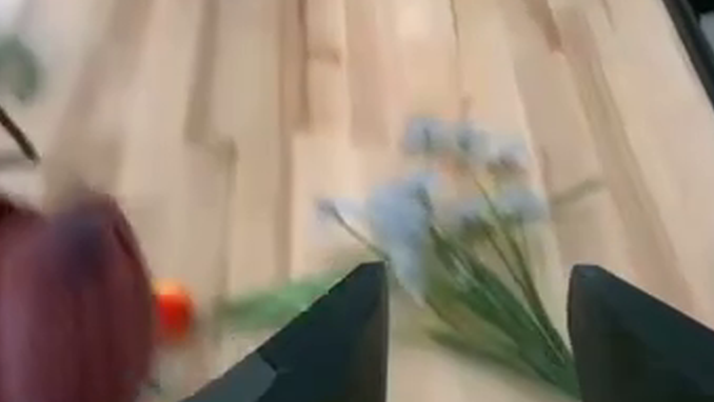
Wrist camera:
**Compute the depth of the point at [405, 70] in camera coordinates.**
54.8 centimeters

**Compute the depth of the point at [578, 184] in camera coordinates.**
46.5 centimeters

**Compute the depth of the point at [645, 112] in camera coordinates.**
49.1 centimeters

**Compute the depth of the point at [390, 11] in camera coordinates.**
59.1 centimeters

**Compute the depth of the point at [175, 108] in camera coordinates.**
56.0 centimeters

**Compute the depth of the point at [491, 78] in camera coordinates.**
53.0 centimeters

